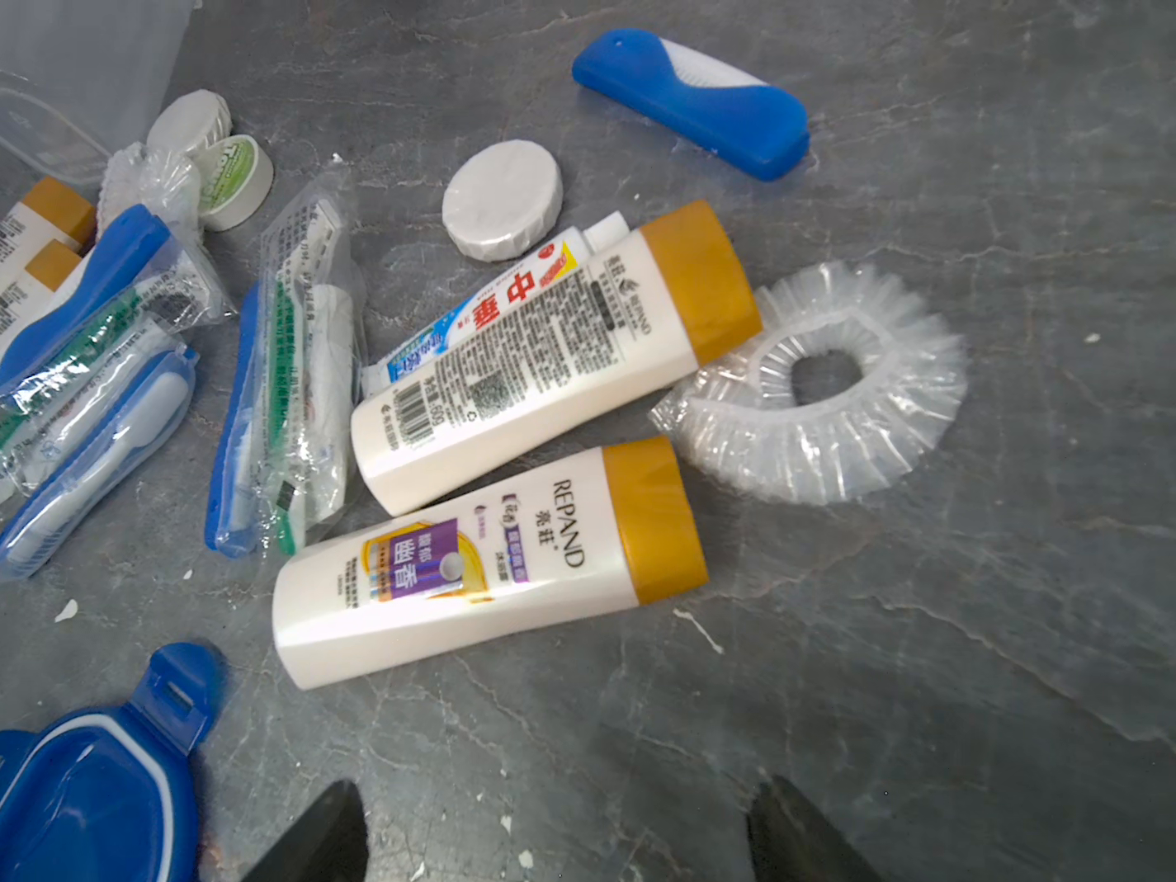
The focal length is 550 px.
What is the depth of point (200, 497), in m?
0.209
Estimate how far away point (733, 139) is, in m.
0.184
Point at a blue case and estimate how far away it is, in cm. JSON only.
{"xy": [736, 115], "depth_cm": 18.7}
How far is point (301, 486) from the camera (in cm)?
17.2
